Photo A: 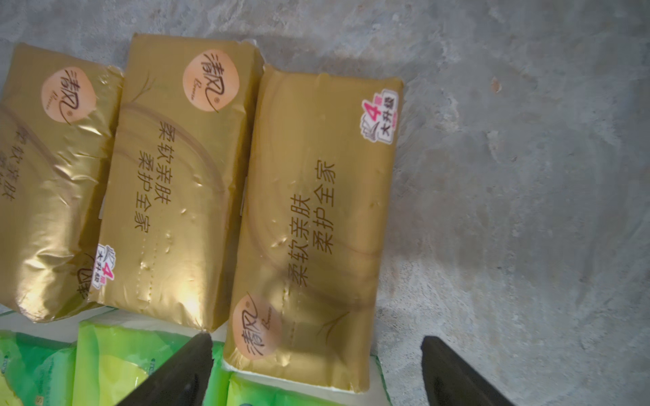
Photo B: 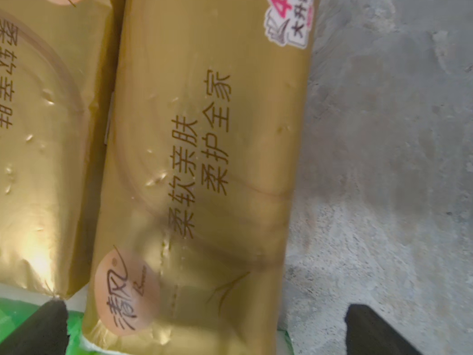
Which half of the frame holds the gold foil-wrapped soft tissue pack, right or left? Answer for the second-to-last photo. left
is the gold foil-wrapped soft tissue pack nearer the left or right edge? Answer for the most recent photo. left
